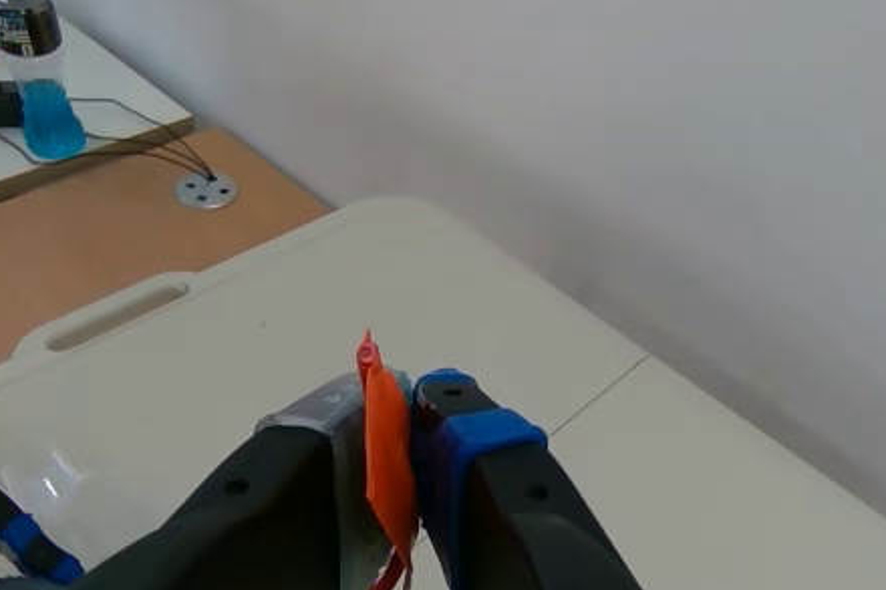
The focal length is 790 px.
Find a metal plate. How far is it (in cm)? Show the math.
Position in the image: (196, 192)
Edges: (176, 191), (236, 191)
Apparent size = 236 − 176 = 60 px
Real size ≈ 7.3 cm
Distance from the camera = focal length × real size ÷ apparent size = 790 × 7.3 ÷ 60 = 96.1 cm
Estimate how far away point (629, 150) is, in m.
0.682
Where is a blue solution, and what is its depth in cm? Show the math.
Position in the image: (53, 127)
Edges: (49, 78), (57, 158)
Apparent size = √((57 − 49)² + (158 − 78)²) = 80 px
Real size ≈ 9.4 cm
Distance from the camera = focal length × real size ÷ apparent size = 790 × 9.4 ÷ 80 = 92.8 cm
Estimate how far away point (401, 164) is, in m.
0.888
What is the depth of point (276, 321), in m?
0.562
